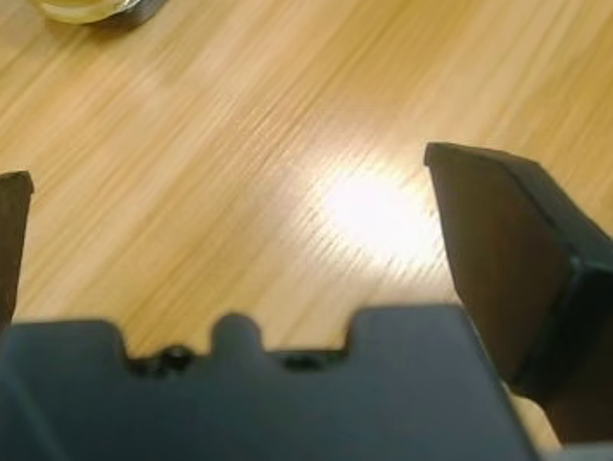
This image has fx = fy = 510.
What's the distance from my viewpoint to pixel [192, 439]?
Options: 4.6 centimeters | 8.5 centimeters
4.6 centimeters

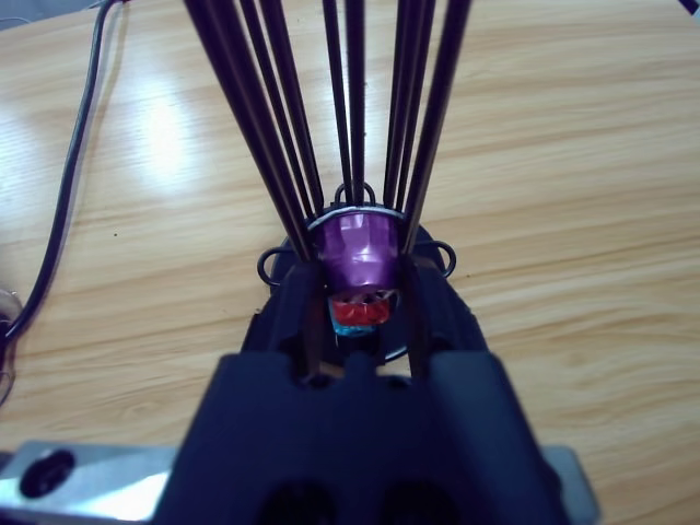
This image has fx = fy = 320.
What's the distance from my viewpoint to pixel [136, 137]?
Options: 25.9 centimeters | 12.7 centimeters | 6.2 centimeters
25.9 centimeters

